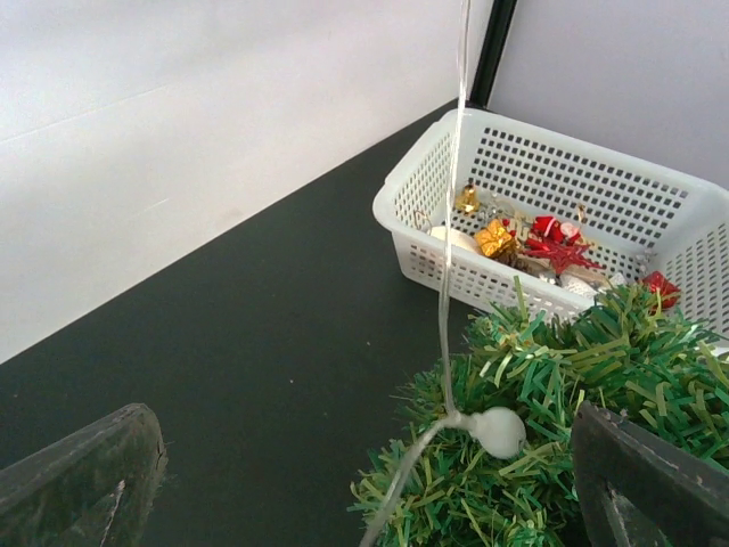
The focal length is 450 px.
**From where the camera stands, is pixel (494, 253) or pixel (447, 419) closer?**
pixel (447, 419)

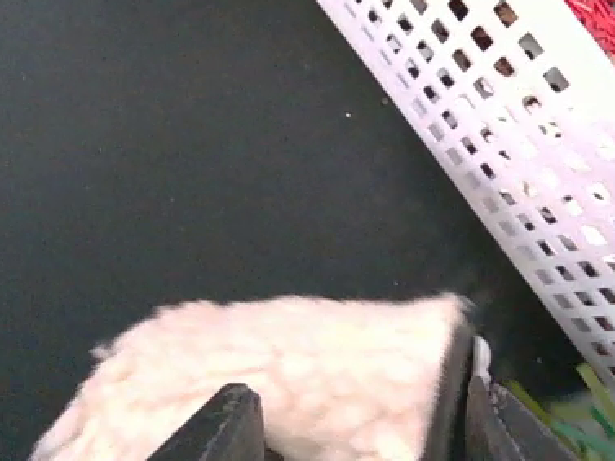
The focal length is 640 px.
**From where the camera stands, is pixel (74, 158) or pixel (327, 46) closer?**
pixel (74, 158)

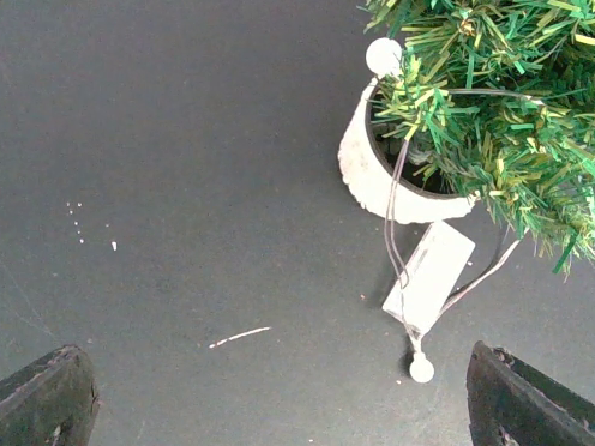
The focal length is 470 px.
**From where the camera stands, is pixel (170, 290) or pixel (406, 224) closer?**
pixel (170, 290)

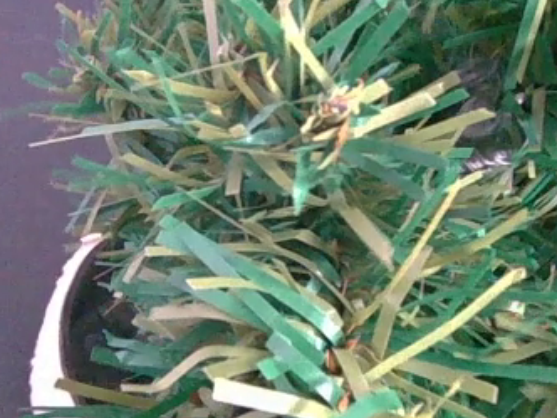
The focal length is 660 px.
**From where the camera stands, is pixel (9, 108) or pixel (198, 203) closer?**
pixel (198, 203)

